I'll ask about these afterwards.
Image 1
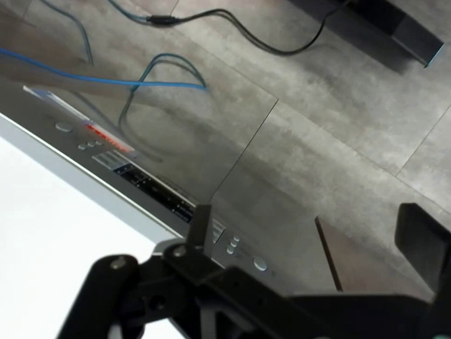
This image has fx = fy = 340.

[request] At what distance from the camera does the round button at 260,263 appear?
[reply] 0.429 m
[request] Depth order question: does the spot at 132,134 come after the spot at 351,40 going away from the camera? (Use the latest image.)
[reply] Yes
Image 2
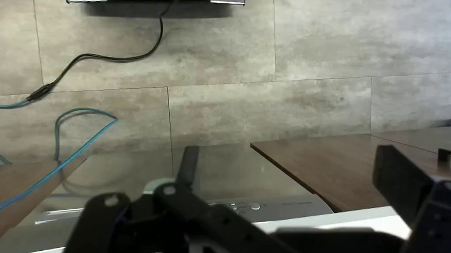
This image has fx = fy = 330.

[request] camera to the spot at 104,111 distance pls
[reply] 1.284 m
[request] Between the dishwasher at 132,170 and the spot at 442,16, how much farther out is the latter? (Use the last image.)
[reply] 0.473 m
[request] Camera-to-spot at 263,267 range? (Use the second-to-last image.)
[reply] 0.426 m
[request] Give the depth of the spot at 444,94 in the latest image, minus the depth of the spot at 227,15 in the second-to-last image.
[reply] 0.392 m
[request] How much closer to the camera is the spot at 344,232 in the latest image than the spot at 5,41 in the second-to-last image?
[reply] 0.730 m
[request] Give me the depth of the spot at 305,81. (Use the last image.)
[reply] 1.402 m
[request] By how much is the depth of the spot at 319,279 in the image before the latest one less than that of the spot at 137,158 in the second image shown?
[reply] 0.580 m
